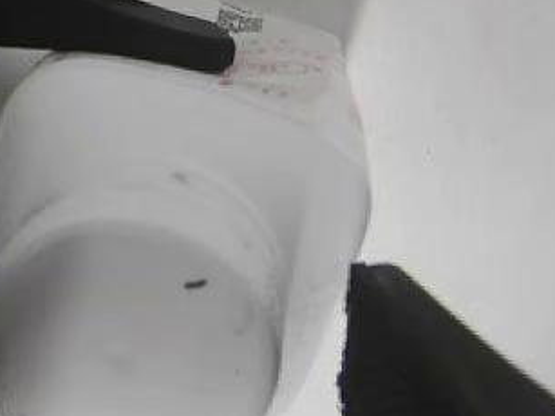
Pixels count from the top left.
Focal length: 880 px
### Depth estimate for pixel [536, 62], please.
22.1 centimeters, roughly.

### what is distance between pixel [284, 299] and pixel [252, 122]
It's about 2.7 centimeters.

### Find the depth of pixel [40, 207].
Close to 11.5 centimeters.

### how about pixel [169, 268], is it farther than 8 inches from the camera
no

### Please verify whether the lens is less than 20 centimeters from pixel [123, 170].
yes

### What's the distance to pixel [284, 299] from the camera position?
Its depth is about 11.5 centimeters.

